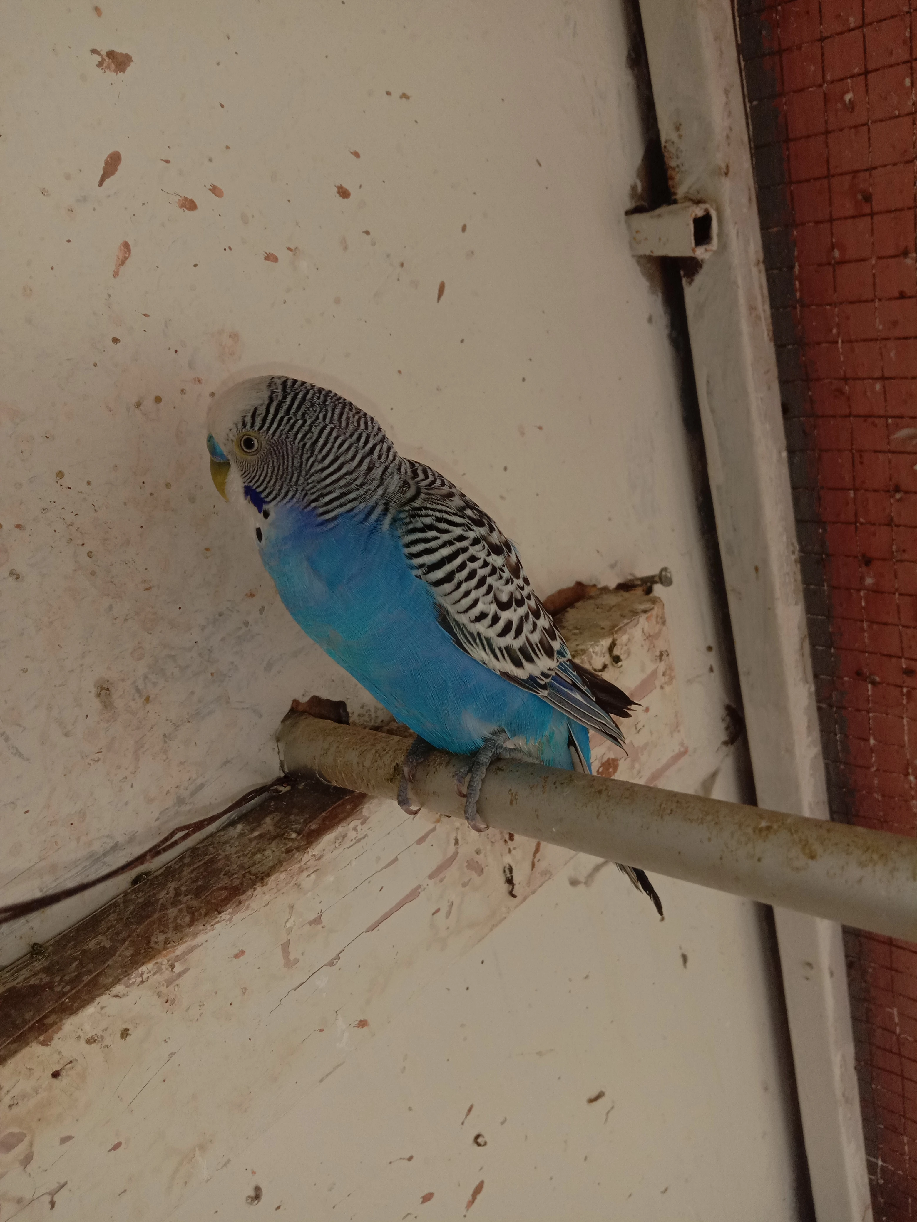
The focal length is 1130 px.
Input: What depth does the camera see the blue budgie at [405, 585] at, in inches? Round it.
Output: ~11 in
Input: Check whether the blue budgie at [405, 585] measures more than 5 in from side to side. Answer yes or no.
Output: no
